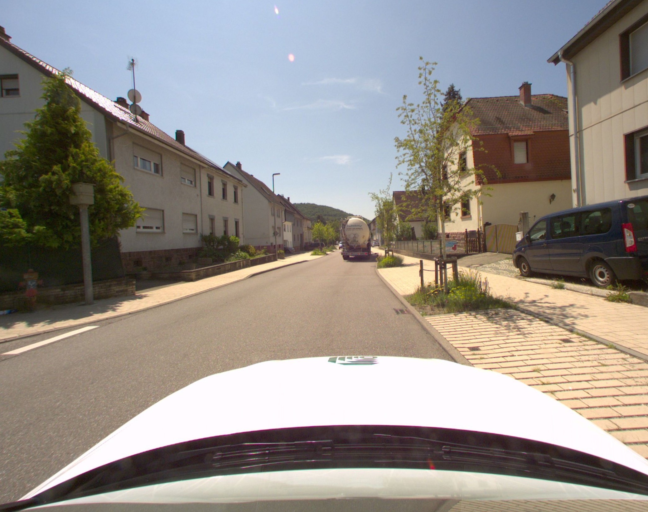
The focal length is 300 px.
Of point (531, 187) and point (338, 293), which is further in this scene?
point (531, 187)

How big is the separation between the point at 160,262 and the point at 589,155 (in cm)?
1952

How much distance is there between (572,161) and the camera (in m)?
9.71

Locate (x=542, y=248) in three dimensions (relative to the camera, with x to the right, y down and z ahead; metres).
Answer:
(6.19, -0.20, 8.04)

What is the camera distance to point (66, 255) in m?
9.12

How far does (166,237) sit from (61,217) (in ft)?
28.2

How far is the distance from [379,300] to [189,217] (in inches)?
650

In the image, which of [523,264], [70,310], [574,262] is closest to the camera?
[574,262]

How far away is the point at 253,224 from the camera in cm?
3961

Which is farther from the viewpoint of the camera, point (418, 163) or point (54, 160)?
point (54, 160)

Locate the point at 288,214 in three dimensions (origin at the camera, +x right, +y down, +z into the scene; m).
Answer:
(-5.49, -6.77, 49.20)

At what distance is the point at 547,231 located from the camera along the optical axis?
7651 millimetres

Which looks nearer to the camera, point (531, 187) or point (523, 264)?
point (523, 264)

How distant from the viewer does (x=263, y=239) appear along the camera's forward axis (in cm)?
3958

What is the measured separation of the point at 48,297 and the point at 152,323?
4178 millimetres

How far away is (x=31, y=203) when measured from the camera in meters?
8.25

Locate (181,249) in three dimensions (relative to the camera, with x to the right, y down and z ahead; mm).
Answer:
(-8600, -414, 19256)

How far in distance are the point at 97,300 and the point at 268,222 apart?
3034cm

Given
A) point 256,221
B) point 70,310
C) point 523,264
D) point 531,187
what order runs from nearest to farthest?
point 70,310, point 523,264, point 531,187, point 256,221

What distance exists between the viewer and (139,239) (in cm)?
1568

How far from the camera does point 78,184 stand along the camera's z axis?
944cm

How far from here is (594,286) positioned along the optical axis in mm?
6342

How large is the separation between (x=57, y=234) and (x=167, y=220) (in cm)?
942
